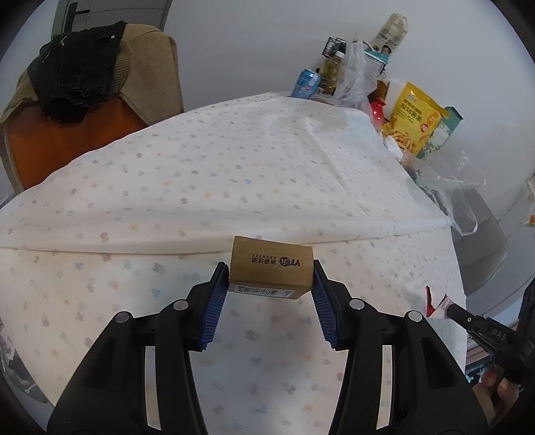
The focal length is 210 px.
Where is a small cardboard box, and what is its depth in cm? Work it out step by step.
Location: (264, 268)
Edge pixels: (230, 263), (312, 273)
Size in pixels = √((312 - 230)² + (273 - 263)²) = 83 px
Actual size ≈ 4.4 cm
Distance from the camera = focal length · actual size / size in pixels = 210 · 4.4 / 83 = 11.1 cm
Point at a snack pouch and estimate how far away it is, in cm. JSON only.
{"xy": [417, 115], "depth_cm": 54.7}
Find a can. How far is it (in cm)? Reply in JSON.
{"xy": [307, 83], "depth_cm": 52.4}
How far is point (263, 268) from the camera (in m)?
0.105
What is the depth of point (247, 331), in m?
0.136
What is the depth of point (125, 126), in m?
0.380
